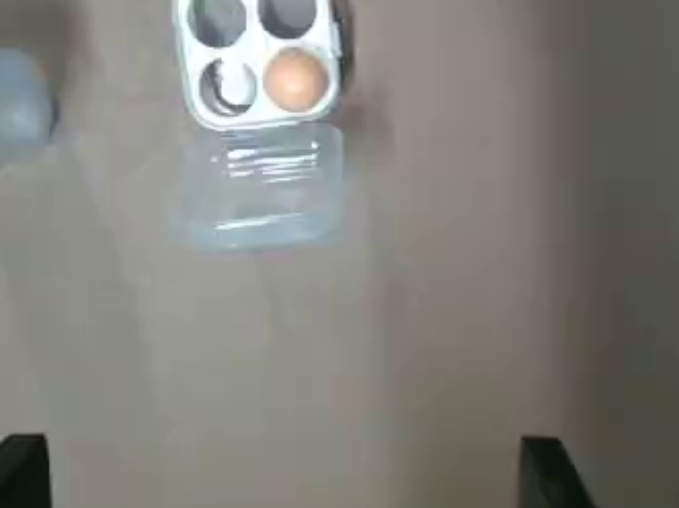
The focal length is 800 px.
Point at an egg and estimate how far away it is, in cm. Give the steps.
Pixel: (294, 74)
Edge pixels: (274, 57), (317, 101)
Size in pixels = sqrt((317 - 274)^2 + (101 - 57)^2) = 62 px
Actual size ≈ 4.0 cm
Distance = focal length * actual size / size in pixels = 800 * 4.0 / 62 = 51.6 cm
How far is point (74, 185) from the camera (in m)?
0.59
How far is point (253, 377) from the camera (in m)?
0.62
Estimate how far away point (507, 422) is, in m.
0.62
